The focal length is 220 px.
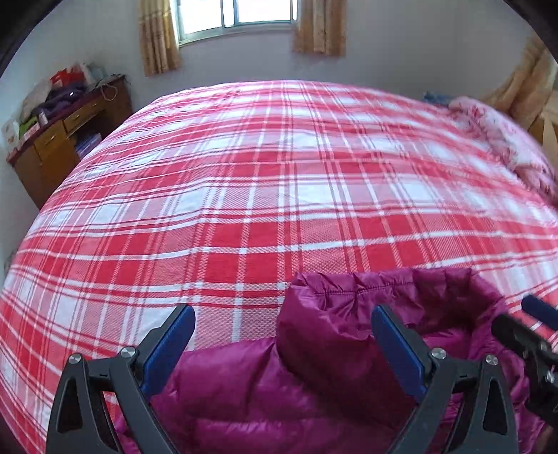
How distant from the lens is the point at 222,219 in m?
0.25

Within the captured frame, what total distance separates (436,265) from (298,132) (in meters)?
0.34

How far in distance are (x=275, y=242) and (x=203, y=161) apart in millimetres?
210

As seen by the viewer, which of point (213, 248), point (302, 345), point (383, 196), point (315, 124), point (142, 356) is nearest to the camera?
point (142, 356)

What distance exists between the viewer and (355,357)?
102 mm

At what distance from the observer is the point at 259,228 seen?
242 mm

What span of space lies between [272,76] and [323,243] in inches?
67.20

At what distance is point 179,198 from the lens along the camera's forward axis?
28.4cm

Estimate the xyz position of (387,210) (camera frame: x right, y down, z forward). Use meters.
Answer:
(0.137, -0.022, 0.257)

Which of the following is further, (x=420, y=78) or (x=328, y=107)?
(x=420, y=78)

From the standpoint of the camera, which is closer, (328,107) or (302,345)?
(302,345)

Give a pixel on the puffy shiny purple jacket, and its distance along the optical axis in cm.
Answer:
(315, 390), 11.4 cm

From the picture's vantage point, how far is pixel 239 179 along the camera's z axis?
30.5 cm

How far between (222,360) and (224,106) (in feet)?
2.08

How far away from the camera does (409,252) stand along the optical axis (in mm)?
214

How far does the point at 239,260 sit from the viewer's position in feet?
0.71

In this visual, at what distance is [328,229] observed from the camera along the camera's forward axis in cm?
23.9

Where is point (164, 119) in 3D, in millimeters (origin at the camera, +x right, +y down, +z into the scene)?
(-342, -328, 544)
